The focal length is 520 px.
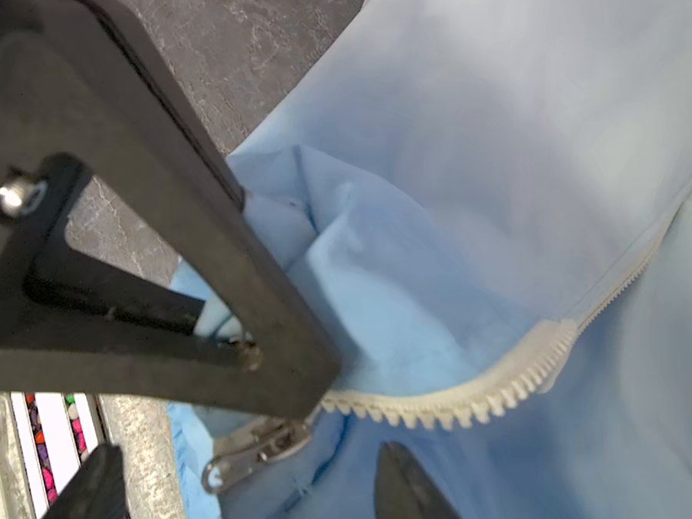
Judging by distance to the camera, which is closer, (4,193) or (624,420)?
(4,193)

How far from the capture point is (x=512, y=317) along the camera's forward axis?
4.46 inches

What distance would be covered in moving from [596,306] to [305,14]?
0.33 m

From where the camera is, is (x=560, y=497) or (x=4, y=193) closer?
(x=4, y=193)

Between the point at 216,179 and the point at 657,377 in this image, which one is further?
the point at 657,377

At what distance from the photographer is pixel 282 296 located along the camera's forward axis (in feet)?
0.31

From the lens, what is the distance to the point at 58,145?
2.65 inches

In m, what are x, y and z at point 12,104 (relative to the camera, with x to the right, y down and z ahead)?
(-0.045, -0.020, 0.062)

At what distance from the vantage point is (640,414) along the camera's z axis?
1.175 feet

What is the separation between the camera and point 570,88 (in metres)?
0.37

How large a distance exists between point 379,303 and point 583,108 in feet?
1.05

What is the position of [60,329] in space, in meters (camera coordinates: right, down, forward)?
(-0.053, 0.012, 0.090)

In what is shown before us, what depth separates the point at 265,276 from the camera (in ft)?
0.30

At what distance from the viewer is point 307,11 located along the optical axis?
477 mm

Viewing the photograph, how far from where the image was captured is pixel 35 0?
62 millimetres

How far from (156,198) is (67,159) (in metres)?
0.01

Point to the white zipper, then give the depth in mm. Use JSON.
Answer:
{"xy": [460, 403], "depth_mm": 109}

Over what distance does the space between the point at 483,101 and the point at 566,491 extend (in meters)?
0.23
